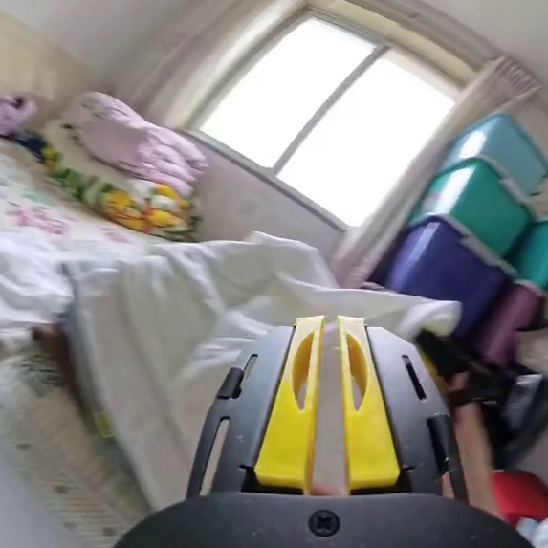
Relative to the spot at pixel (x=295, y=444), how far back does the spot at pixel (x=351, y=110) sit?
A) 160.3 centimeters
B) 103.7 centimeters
A)
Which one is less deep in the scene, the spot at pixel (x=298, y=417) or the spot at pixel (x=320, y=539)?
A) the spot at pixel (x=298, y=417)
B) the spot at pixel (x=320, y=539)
B)
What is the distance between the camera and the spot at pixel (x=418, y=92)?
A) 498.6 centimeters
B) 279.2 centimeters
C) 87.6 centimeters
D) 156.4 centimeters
D)
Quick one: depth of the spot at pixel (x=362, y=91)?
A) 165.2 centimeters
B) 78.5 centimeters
A)
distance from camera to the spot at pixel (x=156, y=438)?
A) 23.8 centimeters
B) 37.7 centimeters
A)
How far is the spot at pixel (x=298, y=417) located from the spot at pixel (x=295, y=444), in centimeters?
0.9 centimeters
